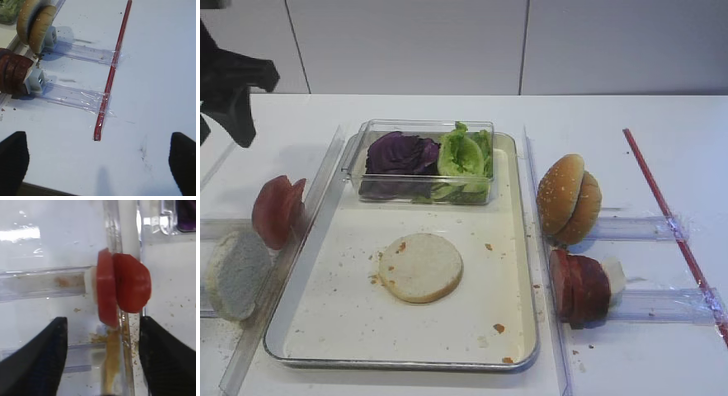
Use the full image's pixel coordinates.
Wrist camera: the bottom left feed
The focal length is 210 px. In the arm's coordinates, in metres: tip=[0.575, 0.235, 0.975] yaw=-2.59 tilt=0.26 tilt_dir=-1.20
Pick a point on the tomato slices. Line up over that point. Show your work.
Tomato slices: at (123, 286)
Going straight down, the gripper lands at: (98, 303)
Offset right in the image: about 0.024 m
Offset up in the image: about 0.014 m
Image right, in the arm's axes = (cos(yaw), sin(yaw)) = (cos(-2.59), sin(-2.59)) = (-0.852, -0.524)
Image up, in the arm's axes = (-sin(yaw), cos(yaw)) = (0.524, -0.852)
Move = offset right * image right + offset up * image up = 0.024 * (-0.852, -0.524) + 0.014 * (0.524, -0.852) = (-0.013, -0.025) m
New position = tip + move = (0.575, 0.235) + (-0.013, -0.025) = (0.562, 0.210) m
Distance to move = sqrt((-0.013)^2 + (-0.025)^2) = 0.028 m
Lined up already (within 0.02 m)? 0.028 >= 0.02, so no
